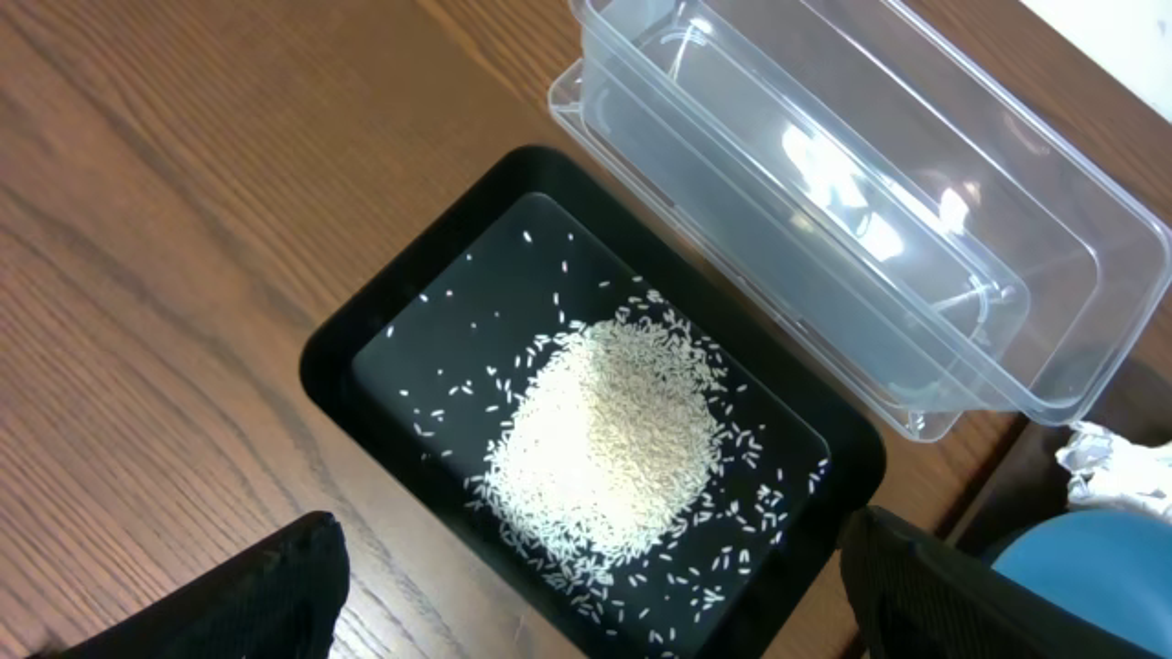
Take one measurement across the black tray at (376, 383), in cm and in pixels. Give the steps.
Physical size ≈ 28.4 cm
Opposite edges: (408, 250), (797, 601)
Size in the image = √((797 - 408)² + (601 - 250)²) = 524 px
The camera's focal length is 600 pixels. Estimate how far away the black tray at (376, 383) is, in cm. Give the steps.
Depth = focal length · physical size / size in the image = 600 · 28.4 / 524 = 32.5 cm
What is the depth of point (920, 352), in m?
0.297
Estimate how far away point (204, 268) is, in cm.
33.8
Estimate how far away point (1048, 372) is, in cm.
28.9
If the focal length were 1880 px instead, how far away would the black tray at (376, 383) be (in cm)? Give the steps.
Depth = focal length · physical size / size in the image = 1880 · 28.4 / 524 = 101.9 cm
